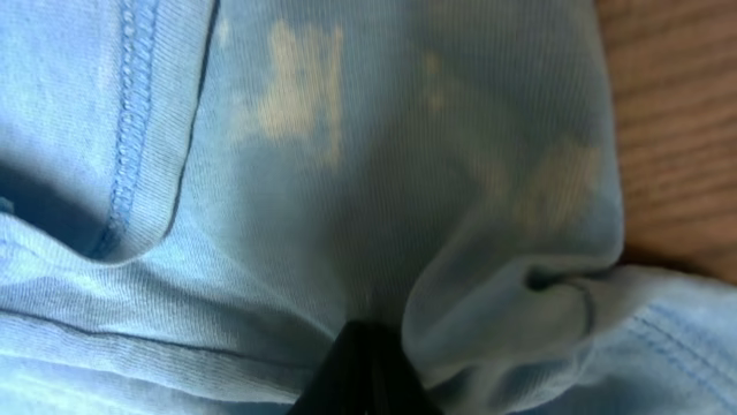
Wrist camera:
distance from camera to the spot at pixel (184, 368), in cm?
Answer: 9.8 centimetres
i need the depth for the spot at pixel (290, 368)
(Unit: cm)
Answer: 9.8 centimetres
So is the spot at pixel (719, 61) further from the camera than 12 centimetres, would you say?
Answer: no
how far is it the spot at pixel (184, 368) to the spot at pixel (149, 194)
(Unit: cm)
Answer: 4.8 centimetres
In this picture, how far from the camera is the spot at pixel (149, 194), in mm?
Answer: 85 millimetres
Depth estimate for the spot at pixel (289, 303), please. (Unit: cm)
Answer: 9.2 centimetres
